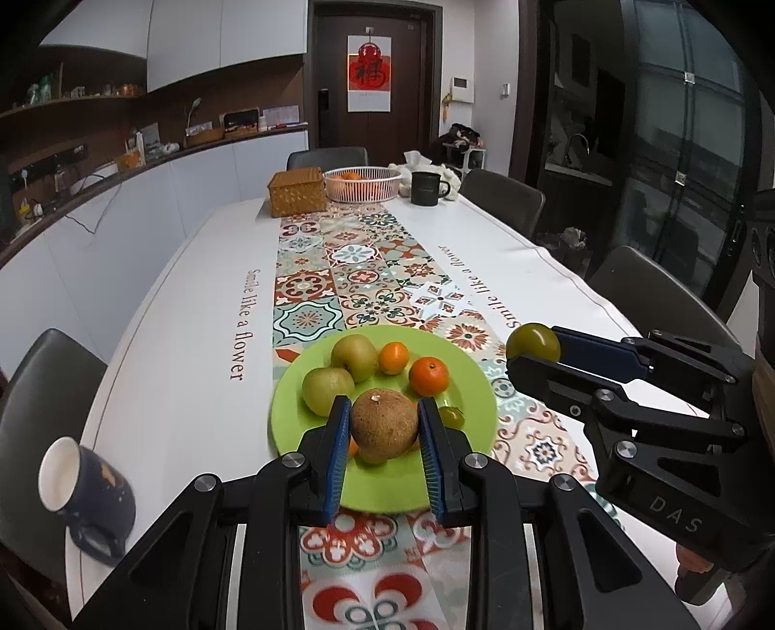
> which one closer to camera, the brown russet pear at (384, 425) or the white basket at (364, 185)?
The brown russet pear
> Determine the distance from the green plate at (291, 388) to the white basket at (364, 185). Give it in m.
Around 0.680 metres
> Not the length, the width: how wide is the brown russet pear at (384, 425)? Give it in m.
Around 0.025 metres
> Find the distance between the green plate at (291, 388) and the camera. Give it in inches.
Around 11.3 inches
